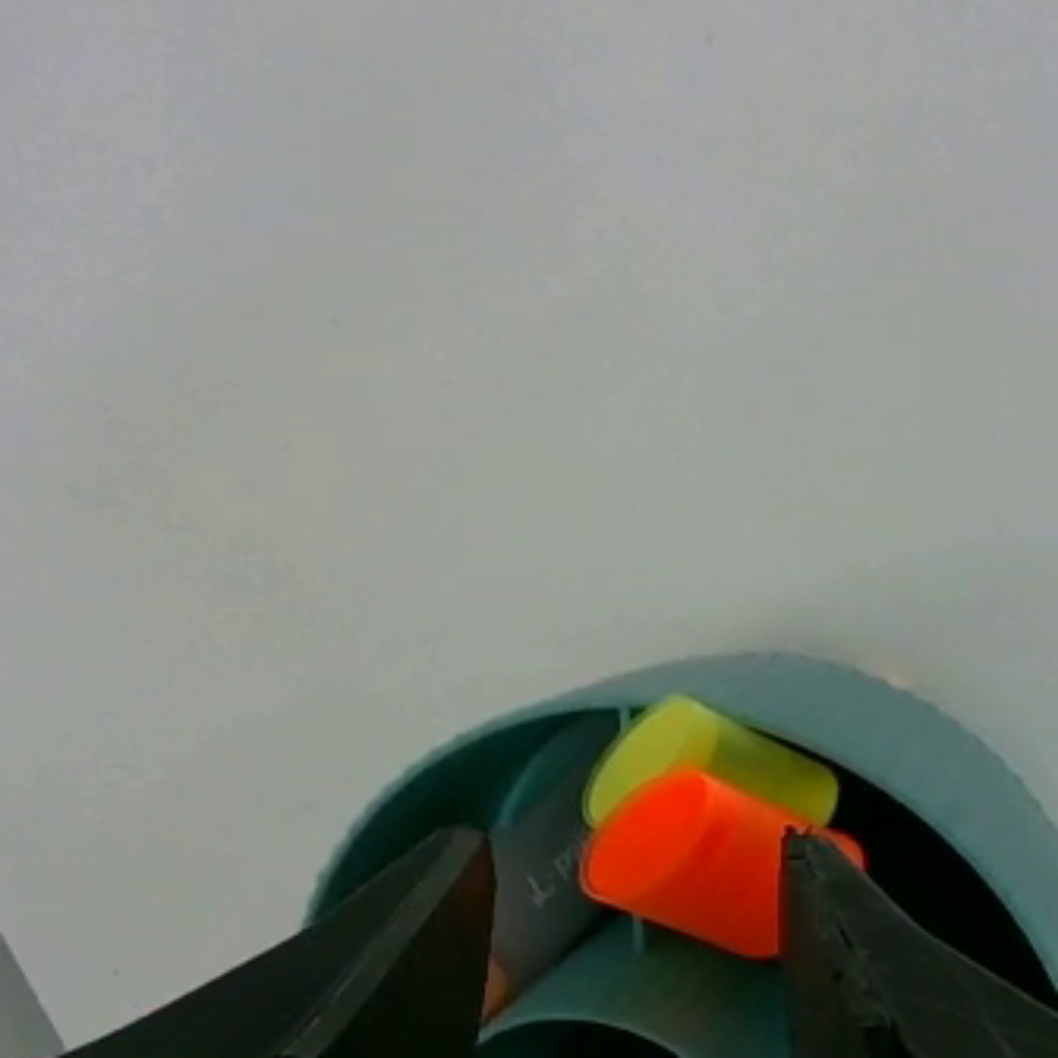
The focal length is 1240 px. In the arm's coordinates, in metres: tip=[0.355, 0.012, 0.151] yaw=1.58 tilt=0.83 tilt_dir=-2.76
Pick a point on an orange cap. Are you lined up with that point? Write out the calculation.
Orange cap: at (684, 858)
Spot straight below the gripper: (676, 827)
Error right in the image ≈ 0.001 m
Error up in the image ≈ -0.004 m
Image right, in the arm's axes = (cos(yaw), sin(yaw)) = (cos(1.58), sin(1.58)) = (-0.009, 1.000)
Image up, in the arm's axes = (-sin(yaw), cos(yaw)) = (-1.000, -0.009)
Move = error right * image right + error up * image up = 0.001 * (-0.009, 1.000) + (-0.004) * (-1.000, -0.009) = (0.004, 0.001) m
Target = tip + move = (0.355, 0.012) + (0.004, 0.001) = (0.359, 0.013) m
Distance to move = sqrt(0.004^2 + 0.001^2) = 0.004 m
Lined up (within 0.02 m)? 0.004 < 0.02, so yes
